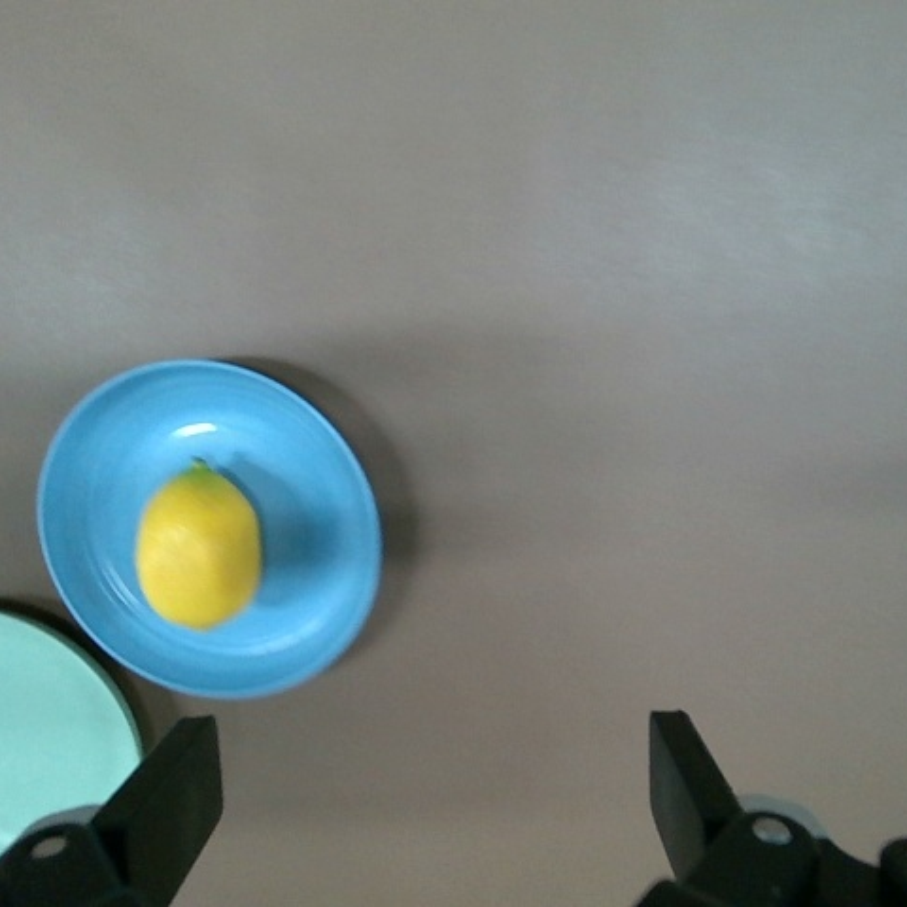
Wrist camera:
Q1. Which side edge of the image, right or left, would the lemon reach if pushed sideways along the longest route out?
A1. Right.

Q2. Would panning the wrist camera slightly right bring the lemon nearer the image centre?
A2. No.

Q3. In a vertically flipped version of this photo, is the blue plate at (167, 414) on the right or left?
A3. Left.

